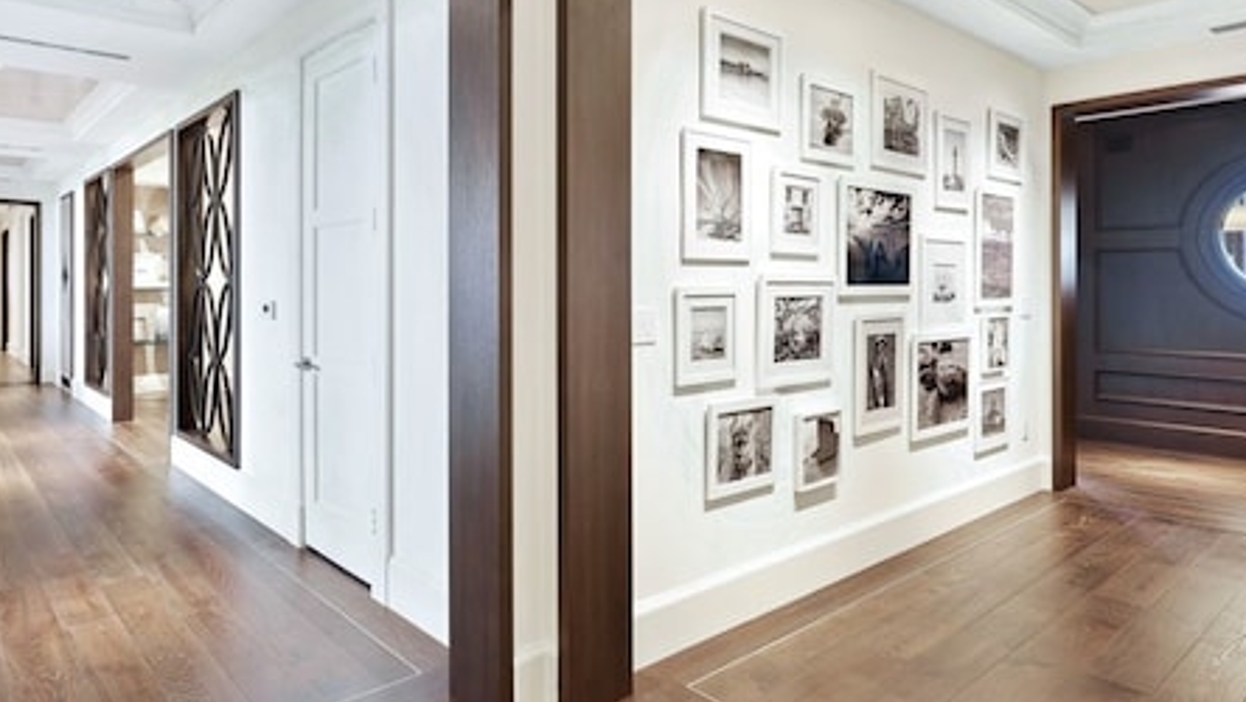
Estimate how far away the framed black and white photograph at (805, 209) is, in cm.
340.2
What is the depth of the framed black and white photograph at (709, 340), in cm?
298.8
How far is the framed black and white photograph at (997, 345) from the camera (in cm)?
464.1
